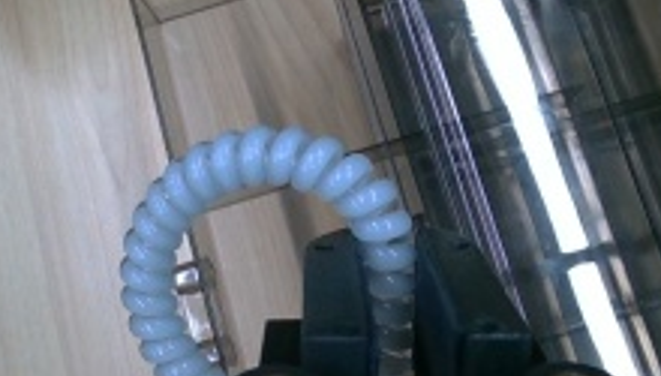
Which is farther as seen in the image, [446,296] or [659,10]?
[659,10]

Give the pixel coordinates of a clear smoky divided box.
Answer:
(656, 178)

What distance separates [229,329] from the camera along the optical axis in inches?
11.13

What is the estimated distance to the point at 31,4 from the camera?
0.32 metres

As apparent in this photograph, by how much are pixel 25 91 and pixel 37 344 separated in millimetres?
118

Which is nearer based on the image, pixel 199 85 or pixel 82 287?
pixel 82 287

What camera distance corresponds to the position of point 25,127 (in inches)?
12.07

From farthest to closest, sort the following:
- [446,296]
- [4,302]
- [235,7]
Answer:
[235,7] → [4,302] → [446,296]

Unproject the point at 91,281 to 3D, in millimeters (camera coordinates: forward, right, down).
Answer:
(289, -106, 42)

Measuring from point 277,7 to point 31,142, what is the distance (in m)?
0.13

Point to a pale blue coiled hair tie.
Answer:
(214,251)

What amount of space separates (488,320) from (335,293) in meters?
0.02

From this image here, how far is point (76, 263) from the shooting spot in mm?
291

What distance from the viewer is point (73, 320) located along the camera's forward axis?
285 millimetres

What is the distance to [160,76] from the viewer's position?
0.997ft

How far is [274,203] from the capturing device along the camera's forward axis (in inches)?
11.63

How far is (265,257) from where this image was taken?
0.952 ft

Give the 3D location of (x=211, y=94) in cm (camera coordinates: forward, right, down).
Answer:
(30.9, -5.5, -4.3)
